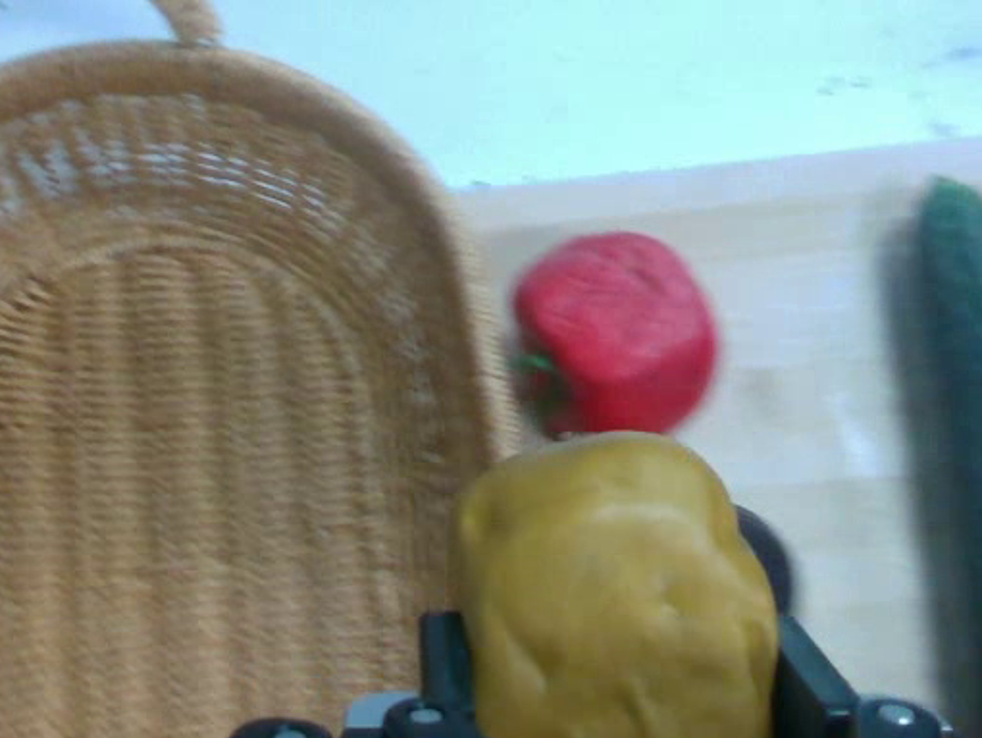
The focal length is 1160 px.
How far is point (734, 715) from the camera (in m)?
0.156
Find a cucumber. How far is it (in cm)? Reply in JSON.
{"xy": [977, 426], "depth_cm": 41.4}
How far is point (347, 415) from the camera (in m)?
0.449
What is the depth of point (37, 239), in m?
0.464
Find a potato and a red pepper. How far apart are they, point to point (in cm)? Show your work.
Potato: at (617, 625), depth ~ 15.7 cm
Red pepper: at (617, 334), depth ~ 39.5 cm
Offset across the image ~ 7.7 cm
Depth offset = 39.5 - 15.7 = 23.8 cm
Distance = sqrt(offset across the image**2 + depth offset**2) = sqrt(7.7**2 + 23.8**2) = 25.0 cm
